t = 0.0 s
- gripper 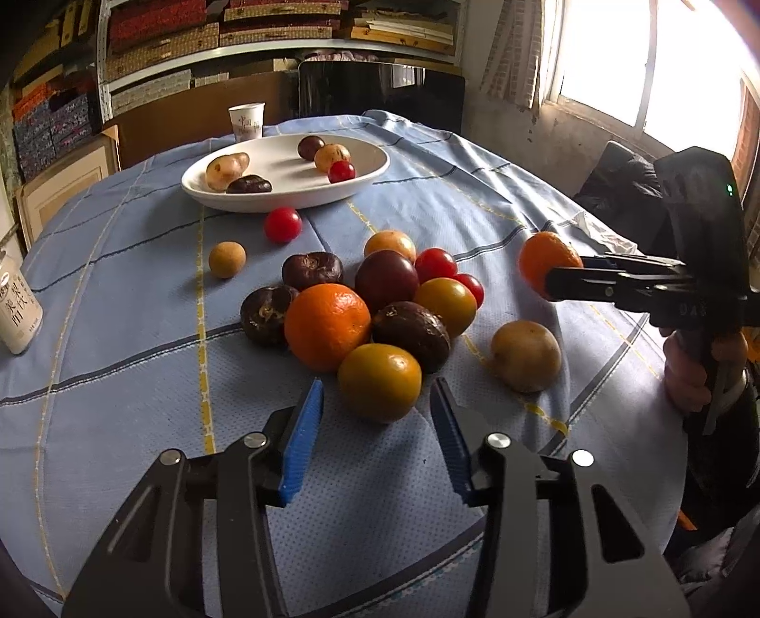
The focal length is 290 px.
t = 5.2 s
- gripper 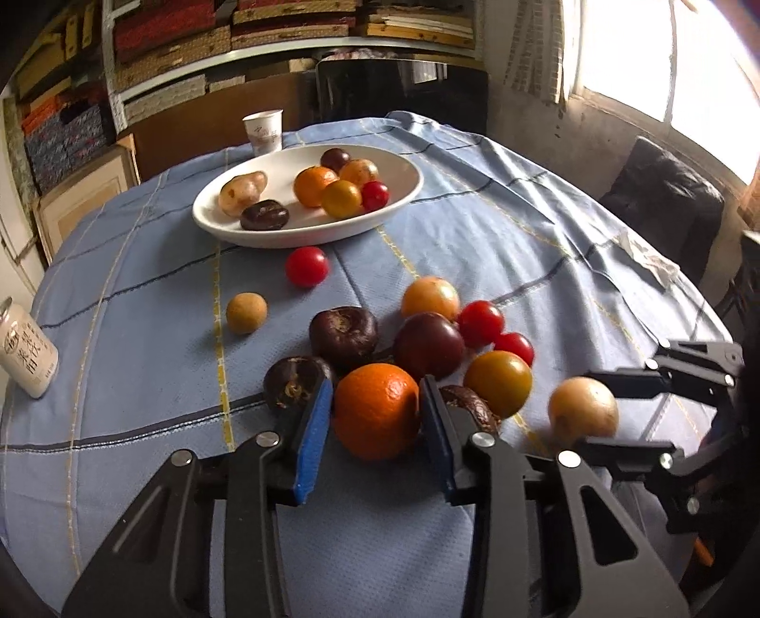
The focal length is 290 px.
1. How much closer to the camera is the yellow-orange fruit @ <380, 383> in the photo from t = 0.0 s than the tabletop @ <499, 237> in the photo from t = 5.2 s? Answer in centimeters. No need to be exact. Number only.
16
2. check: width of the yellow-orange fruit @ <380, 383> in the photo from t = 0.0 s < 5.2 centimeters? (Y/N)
Y
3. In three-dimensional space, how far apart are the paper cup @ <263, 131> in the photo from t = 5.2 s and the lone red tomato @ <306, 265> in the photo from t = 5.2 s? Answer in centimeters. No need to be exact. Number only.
39
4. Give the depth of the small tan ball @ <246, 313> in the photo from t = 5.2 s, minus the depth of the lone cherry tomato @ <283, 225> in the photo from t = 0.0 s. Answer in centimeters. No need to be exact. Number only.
-4
